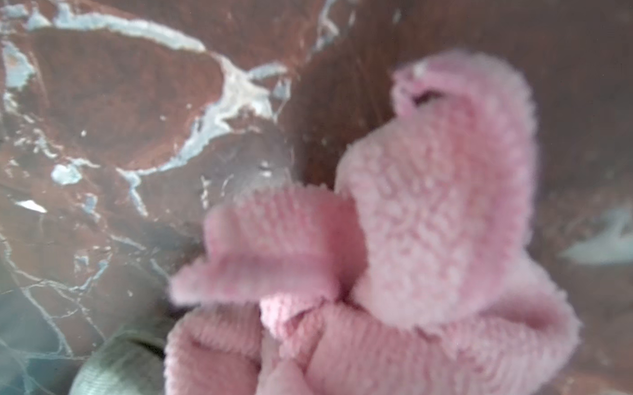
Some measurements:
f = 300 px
For this image, determine the depth of the surface at (575, 131). Answer in metres. Round it.
about 0.06 m
What is the Euclidean distance between the surface at (575, 131) and the surface at (61, 375) (metres)? Round it.
about 0.25 m
please estimate depth for the surface at (81, 88)
Answer in metres. Round it.
about 0.09 m
